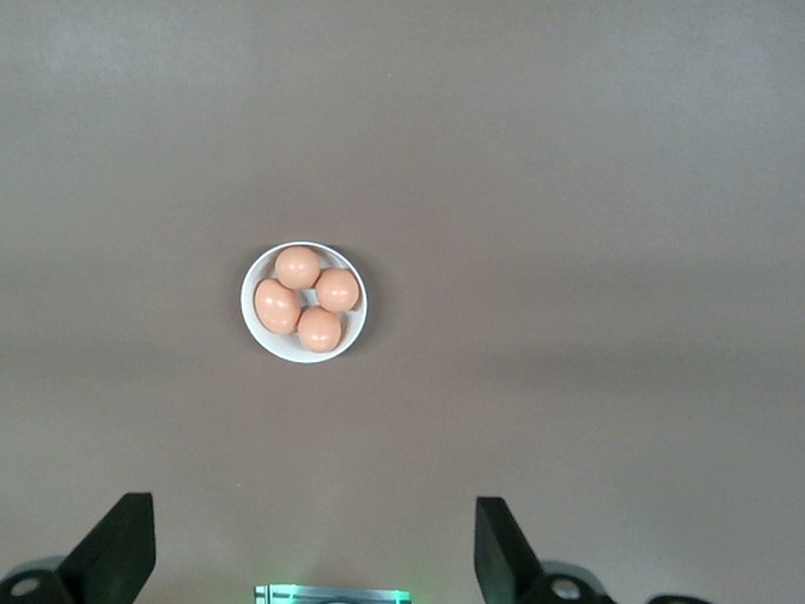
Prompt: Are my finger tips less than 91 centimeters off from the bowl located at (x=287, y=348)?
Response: Yes.

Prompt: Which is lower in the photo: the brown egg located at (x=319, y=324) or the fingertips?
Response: The fingertips.

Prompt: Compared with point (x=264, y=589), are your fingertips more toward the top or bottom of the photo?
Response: Top.

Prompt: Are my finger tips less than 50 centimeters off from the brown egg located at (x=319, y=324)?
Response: Yes.

